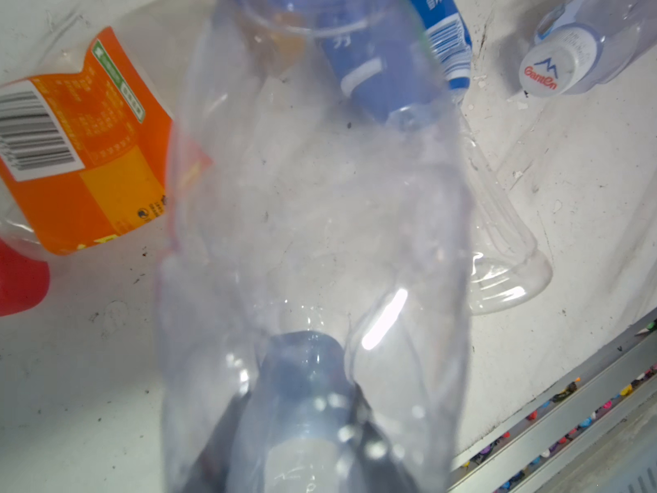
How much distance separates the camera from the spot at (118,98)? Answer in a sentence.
The depth at the spot at (118,98) is 111 mm.
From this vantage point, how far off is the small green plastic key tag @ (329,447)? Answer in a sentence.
The camera can't see the small green plastic key tag from here.
